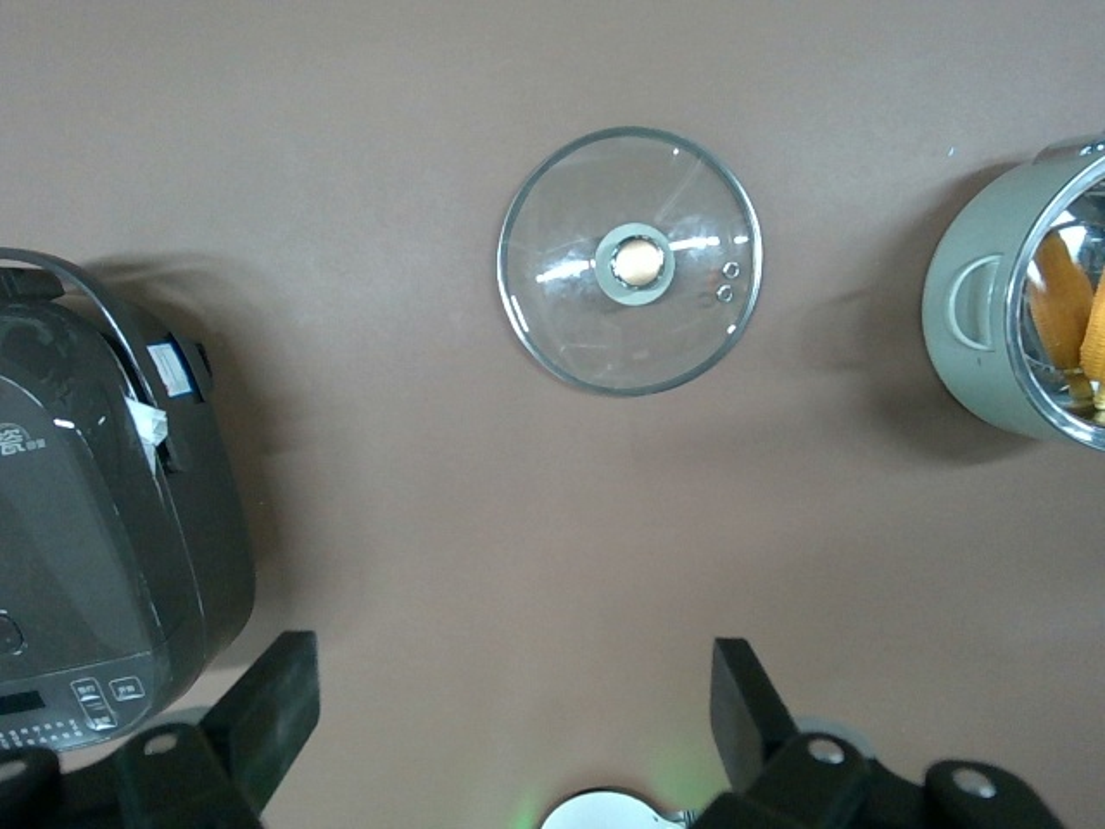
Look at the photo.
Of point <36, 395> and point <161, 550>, point <36, 395> is higher.
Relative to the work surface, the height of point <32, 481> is 19.1cm.
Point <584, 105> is 0.0cm above the work surface.
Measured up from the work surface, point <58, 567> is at 19.0cm.
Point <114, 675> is 18.6cm above the work surface.
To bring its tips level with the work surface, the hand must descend 47.9cm.
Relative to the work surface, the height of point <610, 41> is 0.0cm.
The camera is 63.0cm above the work surface.
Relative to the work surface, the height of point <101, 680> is 18.6cm.
